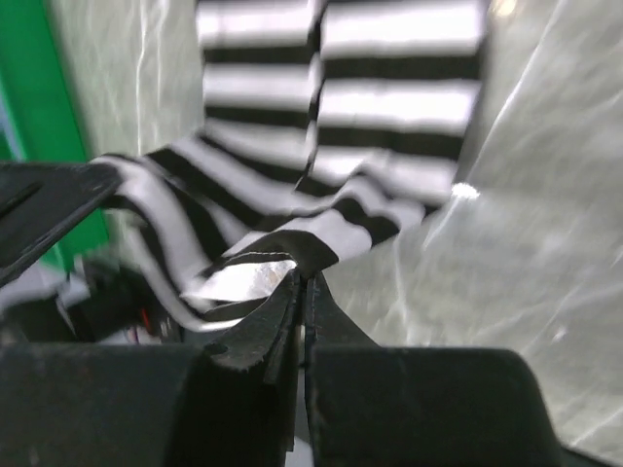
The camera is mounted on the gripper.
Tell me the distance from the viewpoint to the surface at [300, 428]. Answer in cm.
Around 6.2 centimeters.

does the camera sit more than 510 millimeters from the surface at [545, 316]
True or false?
False.

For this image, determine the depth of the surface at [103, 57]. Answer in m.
It's 0.349 meters away.

